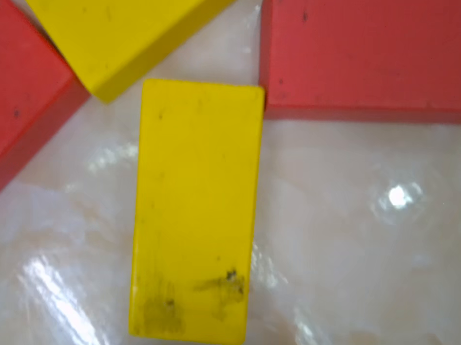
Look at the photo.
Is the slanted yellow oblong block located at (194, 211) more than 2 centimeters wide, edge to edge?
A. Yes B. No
A
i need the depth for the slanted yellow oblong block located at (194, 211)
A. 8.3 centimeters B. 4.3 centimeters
A
